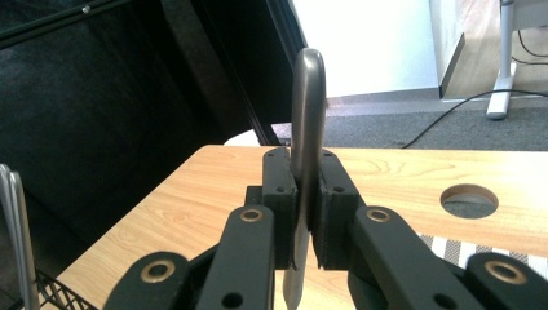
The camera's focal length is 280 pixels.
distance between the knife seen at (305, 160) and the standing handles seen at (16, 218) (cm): 23.4
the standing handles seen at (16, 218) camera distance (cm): 20.3
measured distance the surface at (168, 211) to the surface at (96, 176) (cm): 83.7
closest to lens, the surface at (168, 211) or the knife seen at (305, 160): knife seen at (305, 160)
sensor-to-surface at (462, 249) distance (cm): 25.3
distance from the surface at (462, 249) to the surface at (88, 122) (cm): 127.3
